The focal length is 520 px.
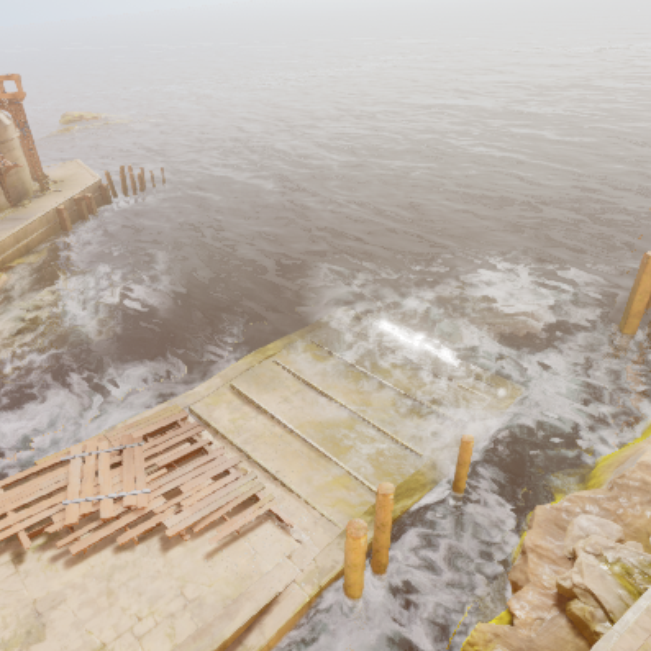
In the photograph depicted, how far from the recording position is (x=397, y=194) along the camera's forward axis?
104 feet

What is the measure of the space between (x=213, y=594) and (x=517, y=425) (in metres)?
9.56

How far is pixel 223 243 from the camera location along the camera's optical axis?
1065 inches

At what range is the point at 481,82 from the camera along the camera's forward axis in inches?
2420

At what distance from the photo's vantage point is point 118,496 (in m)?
11.6

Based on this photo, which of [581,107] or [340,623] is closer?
[340,623]

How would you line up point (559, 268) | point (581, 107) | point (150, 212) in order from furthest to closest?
point (581, 107) > point (150, 212) > point (559, 268)

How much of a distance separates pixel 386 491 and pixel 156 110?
62.4m

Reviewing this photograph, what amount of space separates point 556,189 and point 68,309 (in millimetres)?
26997

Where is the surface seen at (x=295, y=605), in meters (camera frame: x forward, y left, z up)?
(10.23, 0.60, -5.15)

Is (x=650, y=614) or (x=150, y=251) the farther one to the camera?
(x=150, y=251)

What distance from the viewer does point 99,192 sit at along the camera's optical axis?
2981 centimetres

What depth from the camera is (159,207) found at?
32132 mm

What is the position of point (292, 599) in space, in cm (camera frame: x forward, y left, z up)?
(1033, 67, -509)

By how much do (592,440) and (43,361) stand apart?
57.4ft

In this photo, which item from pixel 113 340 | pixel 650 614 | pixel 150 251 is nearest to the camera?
pixel 650 614

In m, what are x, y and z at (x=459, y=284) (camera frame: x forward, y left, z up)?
(21.80, -5.38, 1.76)

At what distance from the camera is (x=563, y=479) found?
43.7ft

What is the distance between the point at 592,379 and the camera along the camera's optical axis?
56.4ft

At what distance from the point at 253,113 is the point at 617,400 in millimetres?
49105

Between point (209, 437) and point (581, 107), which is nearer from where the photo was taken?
point (209, 437)

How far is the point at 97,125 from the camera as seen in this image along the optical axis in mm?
51040

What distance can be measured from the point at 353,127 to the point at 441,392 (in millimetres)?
37264
